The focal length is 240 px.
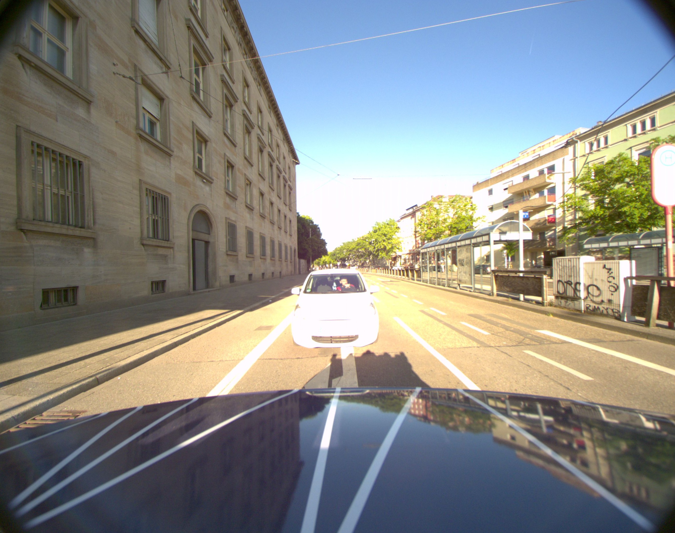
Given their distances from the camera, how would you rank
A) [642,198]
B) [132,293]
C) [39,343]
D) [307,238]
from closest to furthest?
[39,343] < [132,293] < [642,198] < [307,238]

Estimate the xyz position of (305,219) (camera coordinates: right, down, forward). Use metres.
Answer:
(-7.89, -11.81, 56.49)

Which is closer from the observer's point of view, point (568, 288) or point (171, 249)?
point (568, 288)

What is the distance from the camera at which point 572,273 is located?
624 centimetres

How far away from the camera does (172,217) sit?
10642 mm

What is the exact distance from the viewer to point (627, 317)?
5.18 meters

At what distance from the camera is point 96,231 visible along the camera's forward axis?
286 inches

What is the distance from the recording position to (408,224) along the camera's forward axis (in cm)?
6579

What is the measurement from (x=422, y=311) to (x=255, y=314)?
6040 millimetres

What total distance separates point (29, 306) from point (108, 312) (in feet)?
6.55

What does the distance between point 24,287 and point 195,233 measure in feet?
24.6

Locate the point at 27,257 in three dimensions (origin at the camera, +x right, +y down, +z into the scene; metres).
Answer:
(-7.45, -0.29, 5.67)

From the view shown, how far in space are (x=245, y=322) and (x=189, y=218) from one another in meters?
7.30

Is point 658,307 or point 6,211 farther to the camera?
point 6,211

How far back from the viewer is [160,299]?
32.0 feet

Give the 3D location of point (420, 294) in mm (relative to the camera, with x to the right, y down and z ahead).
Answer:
(4315, 1342, 12585)

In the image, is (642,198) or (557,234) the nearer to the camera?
(642,198)

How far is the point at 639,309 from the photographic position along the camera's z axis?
4972mm

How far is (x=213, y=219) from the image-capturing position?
546 inches

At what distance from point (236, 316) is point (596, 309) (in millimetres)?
9976

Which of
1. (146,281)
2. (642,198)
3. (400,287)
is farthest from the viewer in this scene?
(642,198)

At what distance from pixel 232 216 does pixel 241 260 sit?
11.0 feet

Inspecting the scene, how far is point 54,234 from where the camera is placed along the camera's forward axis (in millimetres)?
6140
